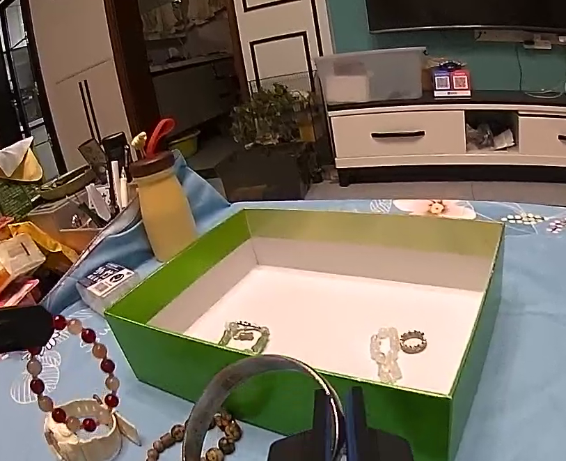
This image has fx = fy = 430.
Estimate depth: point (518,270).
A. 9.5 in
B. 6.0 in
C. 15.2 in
C. 15.2 in
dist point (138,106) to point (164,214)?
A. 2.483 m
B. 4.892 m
A. 2.483 m
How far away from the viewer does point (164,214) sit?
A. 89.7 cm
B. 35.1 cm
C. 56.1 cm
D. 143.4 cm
C. 56.1 cm
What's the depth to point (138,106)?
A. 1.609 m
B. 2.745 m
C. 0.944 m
B. 2.745 m
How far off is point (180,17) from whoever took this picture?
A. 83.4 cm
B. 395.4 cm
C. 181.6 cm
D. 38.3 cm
B. 395.4 cm
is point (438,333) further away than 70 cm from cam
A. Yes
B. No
B. No
